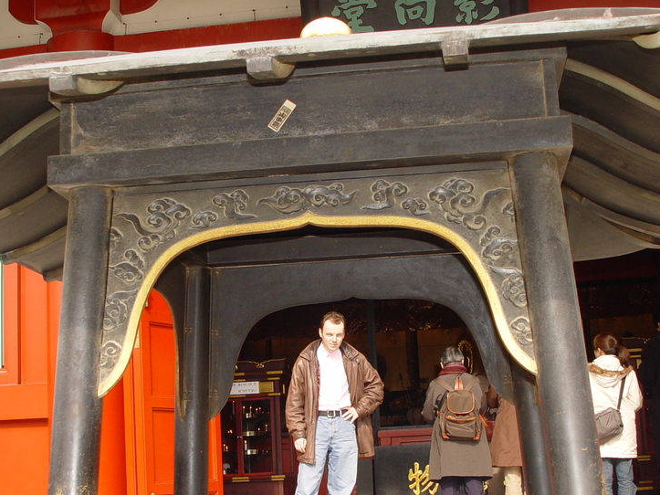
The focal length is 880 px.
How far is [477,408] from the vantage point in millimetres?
6762

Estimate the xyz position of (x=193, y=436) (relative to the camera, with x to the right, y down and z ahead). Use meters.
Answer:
(-0.48, 0.67, 3.08)

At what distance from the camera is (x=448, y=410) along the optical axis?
673cm

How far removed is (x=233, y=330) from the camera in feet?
10.8

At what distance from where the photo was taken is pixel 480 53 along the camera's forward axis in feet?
6.93

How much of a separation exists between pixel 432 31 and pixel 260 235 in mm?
1417

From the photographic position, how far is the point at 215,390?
3.20 metres

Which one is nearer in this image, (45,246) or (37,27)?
(45,246)

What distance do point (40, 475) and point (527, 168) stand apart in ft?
16.1

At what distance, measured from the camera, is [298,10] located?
6258 millimetres

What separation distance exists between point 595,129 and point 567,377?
888mm

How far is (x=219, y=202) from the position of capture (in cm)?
226

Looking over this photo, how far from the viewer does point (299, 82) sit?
2.18 meters

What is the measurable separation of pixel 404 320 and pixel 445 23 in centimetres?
577

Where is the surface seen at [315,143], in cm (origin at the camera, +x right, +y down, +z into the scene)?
(-3, -25, 213)

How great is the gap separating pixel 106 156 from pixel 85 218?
16cm

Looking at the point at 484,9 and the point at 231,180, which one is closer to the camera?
the point at 231,180

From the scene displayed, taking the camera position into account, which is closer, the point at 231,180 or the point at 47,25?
the point at 231,180

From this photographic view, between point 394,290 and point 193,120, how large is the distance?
48.9 inches

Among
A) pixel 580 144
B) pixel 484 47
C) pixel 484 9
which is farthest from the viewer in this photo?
pixel 484 9

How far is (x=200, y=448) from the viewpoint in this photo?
3.09 metres

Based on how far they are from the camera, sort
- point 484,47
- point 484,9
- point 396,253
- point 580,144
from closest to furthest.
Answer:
point 484,47
point 580,144
point 396,253
point 484,9

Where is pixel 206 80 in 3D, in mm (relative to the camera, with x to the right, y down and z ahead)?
(-303, -409, 2187)
